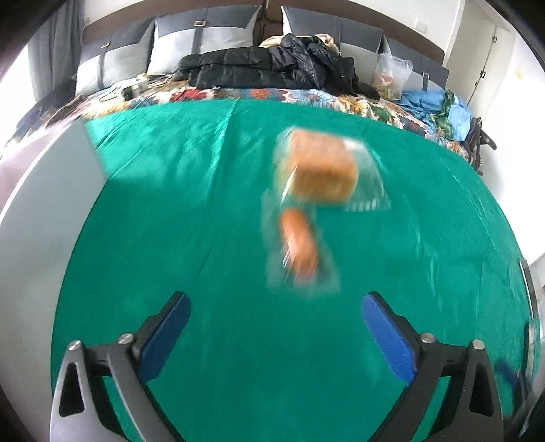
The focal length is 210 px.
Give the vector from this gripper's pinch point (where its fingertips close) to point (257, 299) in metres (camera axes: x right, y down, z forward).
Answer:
(-0.013, 0.015, 0.020)

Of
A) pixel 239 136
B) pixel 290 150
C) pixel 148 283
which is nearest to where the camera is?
pixel 148 283

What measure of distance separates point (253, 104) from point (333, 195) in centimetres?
26.4

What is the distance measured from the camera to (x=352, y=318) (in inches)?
5.87

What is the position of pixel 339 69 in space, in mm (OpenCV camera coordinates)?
(236, -606, 576)

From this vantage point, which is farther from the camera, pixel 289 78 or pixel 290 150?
pixel 289 78

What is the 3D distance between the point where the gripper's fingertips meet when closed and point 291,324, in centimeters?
3.6

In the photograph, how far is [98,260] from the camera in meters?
0.144

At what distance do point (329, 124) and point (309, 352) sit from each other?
34.8 cm

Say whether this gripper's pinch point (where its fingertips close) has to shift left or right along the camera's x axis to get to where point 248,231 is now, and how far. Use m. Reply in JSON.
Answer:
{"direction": "left", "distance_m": 0.023}

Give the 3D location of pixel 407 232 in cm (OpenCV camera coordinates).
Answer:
(15.2, -0.1, 20.8)

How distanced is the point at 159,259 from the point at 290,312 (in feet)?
0.375

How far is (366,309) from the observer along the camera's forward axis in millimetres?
103

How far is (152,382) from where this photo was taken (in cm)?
10.1

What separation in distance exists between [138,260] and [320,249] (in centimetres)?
16.0

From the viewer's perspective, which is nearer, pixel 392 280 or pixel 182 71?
pixel 392 280

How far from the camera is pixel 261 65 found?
0.620m

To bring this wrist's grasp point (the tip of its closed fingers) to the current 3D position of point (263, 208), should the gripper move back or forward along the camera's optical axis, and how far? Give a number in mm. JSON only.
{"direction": "forward", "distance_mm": 68}

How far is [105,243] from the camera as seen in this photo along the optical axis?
0.155m

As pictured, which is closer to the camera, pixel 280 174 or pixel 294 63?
pixel 280 174

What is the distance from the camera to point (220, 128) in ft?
0.909

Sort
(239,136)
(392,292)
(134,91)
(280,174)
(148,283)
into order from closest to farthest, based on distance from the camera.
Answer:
(148,283) < (392,292) < (280,174) < (239,136) < (134,91)

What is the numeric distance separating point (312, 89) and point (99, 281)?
82.9 cm

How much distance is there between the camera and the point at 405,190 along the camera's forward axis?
0.828 ft

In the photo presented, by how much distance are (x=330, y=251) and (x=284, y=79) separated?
2.426ft

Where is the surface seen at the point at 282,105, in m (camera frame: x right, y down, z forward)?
(0.015, -0.244, 0.349)

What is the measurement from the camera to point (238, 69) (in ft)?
1.947
